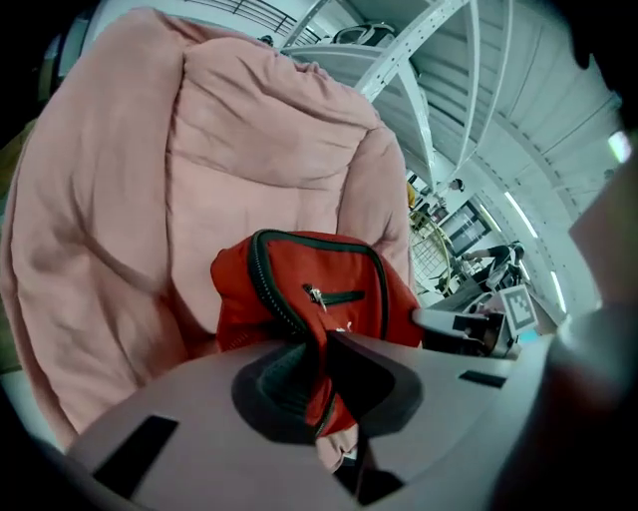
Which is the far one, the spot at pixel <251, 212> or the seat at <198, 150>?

That would be the spot at pixel <251, 212>.

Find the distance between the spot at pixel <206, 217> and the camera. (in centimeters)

Maybe 18 centimeters.

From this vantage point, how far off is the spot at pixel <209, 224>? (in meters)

The depth is 0.19 meters.

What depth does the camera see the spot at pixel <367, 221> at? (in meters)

Its depth is about 0.34 meters.

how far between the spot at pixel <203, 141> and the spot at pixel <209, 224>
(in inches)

I get 5 inches.

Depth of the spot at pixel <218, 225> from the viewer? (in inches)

The depth is 8 inches.

